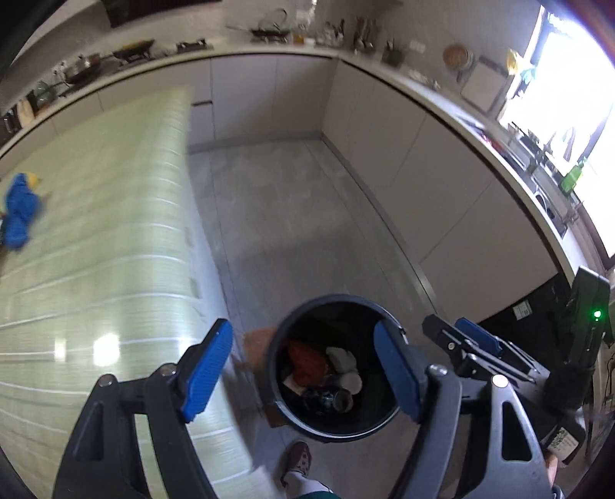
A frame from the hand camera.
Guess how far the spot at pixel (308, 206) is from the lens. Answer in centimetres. approx. 134.0 centimetres
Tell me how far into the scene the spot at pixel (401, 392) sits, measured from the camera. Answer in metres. approx. 0.073 metres
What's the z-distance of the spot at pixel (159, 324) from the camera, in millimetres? approx. 127 millimetres
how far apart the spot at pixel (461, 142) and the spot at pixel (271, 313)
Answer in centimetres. approx. 107.1 centimetres
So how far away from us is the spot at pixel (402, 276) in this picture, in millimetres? approx. 1172 millimetres
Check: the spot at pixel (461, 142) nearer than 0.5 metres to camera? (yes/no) no
